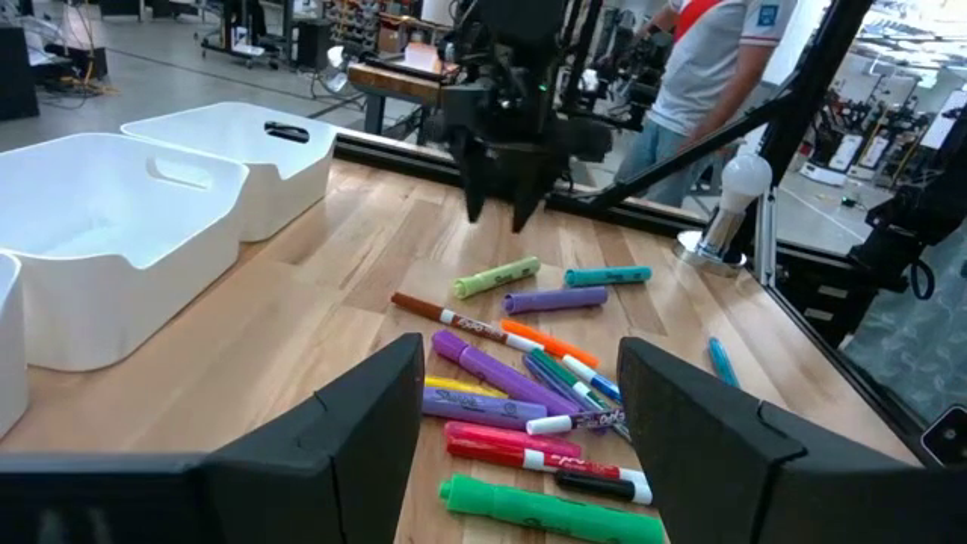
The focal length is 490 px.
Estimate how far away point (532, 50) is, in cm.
38.1
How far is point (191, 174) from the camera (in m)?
0.418
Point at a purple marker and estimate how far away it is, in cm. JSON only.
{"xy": [455, 349], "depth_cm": 36.8}
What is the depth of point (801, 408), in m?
0.418
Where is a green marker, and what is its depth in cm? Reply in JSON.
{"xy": [469, 286], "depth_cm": 46.0}
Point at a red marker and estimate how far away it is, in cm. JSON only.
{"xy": [522, 458], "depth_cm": 28.9}
